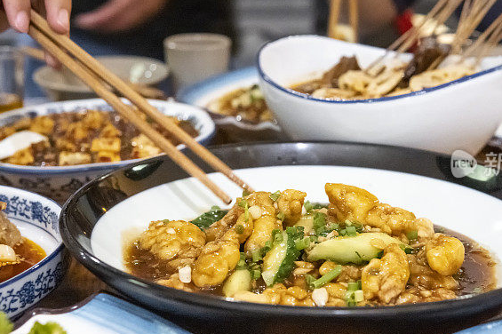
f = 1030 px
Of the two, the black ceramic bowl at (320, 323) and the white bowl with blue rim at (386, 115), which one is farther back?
white bowl with blue rim
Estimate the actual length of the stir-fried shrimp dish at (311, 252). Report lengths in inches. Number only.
8.7
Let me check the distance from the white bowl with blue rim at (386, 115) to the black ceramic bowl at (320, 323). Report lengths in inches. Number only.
10.1
